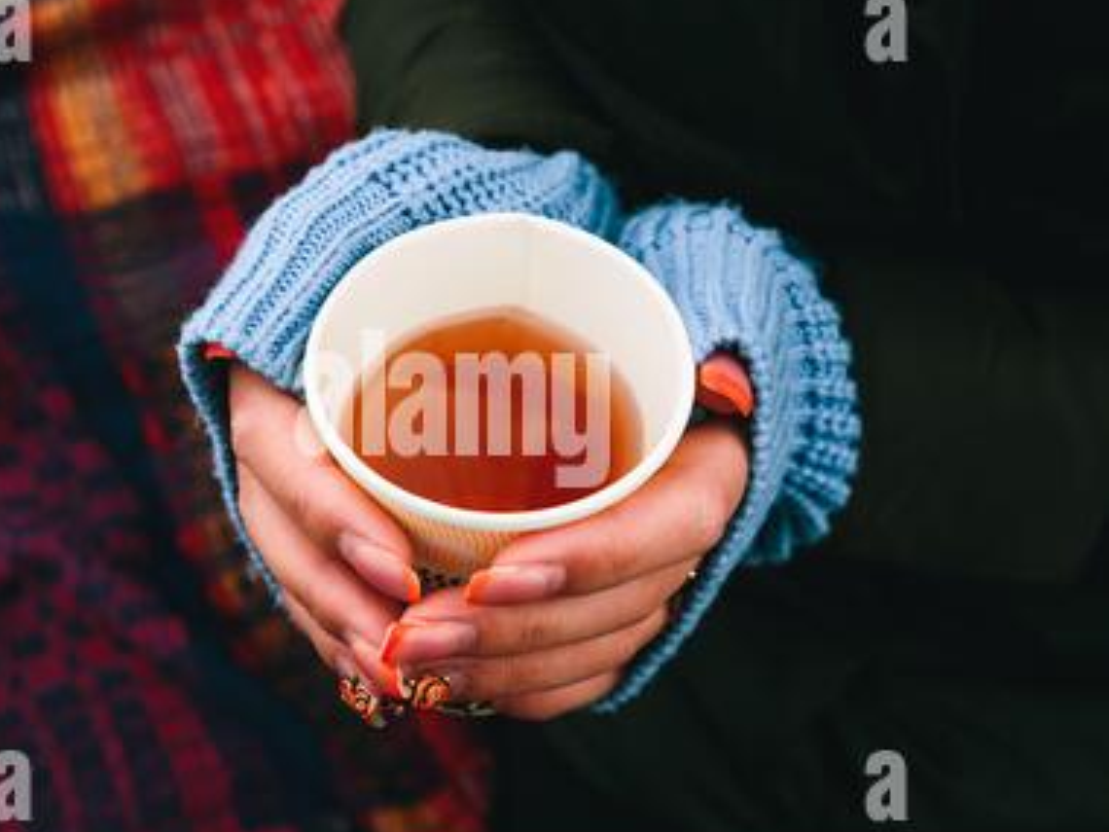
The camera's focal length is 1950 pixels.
(1) From the camera's viewpoint, is the white paper cup closer in than the point at (x=1084, y=699)? Format: JSON
Solution: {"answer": true}
(2) From the camera's viewpoint, is the paper cup rim closer in than the point at (x=920, y=760)? Format: JSON
Solution: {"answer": true}
(3) How far is the paper cup rim at (x=482, y=515) to the white paper cup at (x=485, y=284) (centimetres)? Format: JSON
Solution: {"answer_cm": 8.0}
